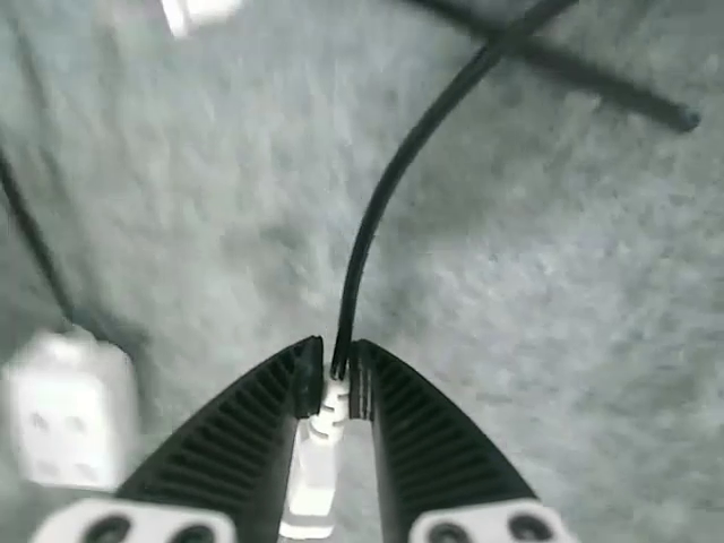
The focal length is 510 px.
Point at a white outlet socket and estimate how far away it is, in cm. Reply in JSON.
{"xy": [66, 410], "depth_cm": 14.9}
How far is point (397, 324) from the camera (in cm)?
15.9
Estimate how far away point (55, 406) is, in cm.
14.9
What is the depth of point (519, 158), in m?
0.135
